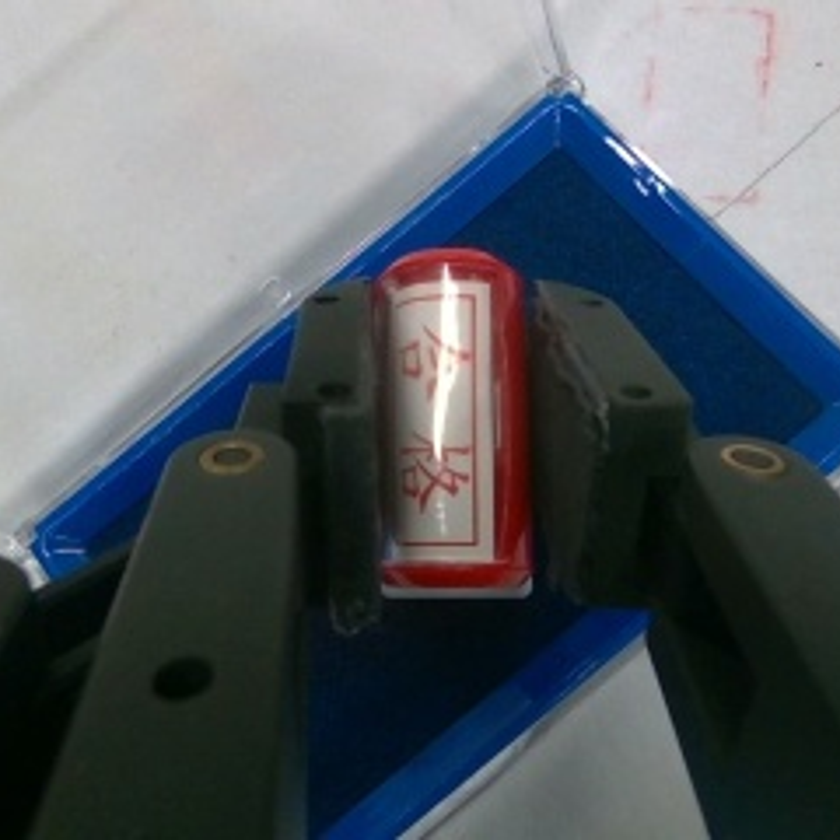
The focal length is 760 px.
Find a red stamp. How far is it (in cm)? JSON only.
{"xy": [453, 428], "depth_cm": 10.2}
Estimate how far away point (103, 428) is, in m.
0.161
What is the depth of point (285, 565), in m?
0.065
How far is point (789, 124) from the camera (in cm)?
15.0
